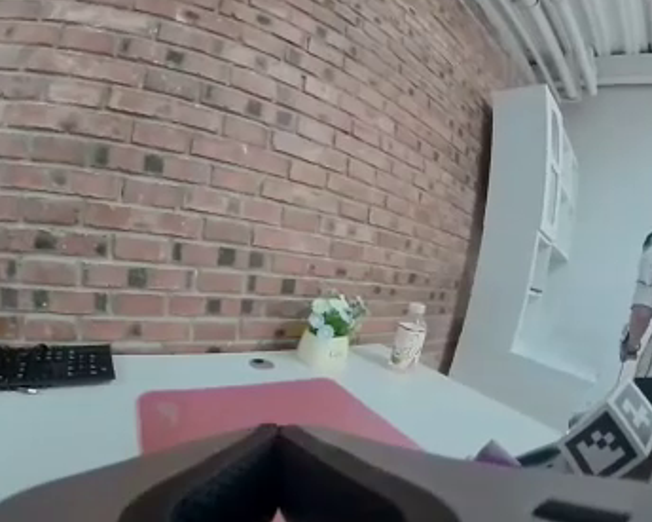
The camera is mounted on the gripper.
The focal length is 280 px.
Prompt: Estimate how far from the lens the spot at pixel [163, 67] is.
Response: The depth is 0.477 m.

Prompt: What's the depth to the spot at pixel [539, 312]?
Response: Estimated at 1.237 m.

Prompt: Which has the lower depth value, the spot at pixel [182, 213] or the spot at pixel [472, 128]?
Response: The spot at pixel [182, 213] is the nearer one.

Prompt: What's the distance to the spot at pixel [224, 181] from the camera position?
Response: It's 0.597 m away.

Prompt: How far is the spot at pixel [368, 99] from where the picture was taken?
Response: The depth is 0.831 m.

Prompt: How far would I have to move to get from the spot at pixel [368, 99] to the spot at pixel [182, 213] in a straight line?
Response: About 0.644 m, straight-line.

